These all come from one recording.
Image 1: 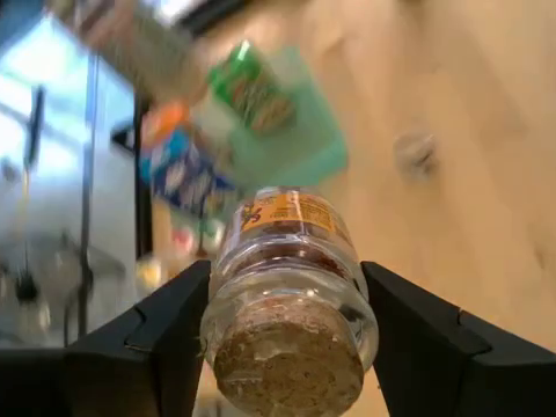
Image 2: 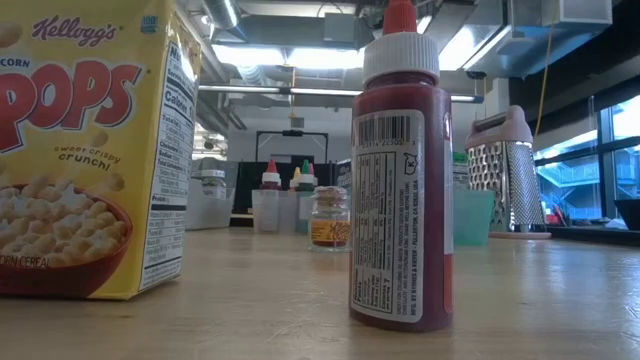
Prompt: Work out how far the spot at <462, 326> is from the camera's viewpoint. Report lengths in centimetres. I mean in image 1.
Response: 7.0 cm.

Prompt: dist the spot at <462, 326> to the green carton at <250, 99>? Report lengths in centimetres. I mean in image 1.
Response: 46.8 cm.

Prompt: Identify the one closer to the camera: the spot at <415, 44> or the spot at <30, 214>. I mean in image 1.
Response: The spot at <415, 44>.

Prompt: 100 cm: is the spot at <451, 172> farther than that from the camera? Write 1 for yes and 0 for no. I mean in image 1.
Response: 0

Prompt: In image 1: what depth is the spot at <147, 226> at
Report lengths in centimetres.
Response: 60.7 cm.

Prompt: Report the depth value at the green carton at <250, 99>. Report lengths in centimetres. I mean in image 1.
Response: 50.2 cm.

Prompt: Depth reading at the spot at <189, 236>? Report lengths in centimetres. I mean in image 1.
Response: 44.2 cm.

